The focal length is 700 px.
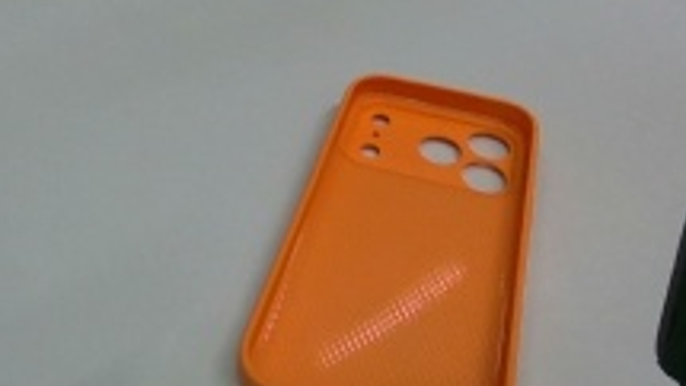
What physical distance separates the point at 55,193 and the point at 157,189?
37mm

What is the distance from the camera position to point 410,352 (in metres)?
0.21

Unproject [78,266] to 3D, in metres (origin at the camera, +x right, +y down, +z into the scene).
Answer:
(-0.086, 0.024, 0.217)

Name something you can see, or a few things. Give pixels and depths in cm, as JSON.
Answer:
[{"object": "case", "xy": [400, 279], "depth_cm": 22.8}]

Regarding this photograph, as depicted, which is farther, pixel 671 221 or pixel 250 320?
pixel 671 221

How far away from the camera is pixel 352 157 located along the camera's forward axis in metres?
0.27

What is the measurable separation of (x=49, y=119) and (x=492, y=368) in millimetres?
190

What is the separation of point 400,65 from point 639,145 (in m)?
0.10

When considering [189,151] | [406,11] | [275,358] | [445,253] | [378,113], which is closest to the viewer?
[275,358]

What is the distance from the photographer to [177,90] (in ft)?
0.95

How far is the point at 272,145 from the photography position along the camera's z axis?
27.2cm

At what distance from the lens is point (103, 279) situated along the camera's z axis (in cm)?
21.5

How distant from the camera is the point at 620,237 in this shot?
256 millimetres

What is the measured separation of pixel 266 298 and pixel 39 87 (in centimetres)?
15.2

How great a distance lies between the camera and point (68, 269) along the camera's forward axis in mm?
216

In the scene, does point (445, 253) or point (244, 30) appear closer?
point (445, 253)

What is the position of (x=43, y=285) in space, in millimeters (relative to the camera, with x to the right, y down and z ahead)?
(-95, 29, 210)

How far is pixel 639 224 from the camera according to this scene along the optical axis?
262 millimetres
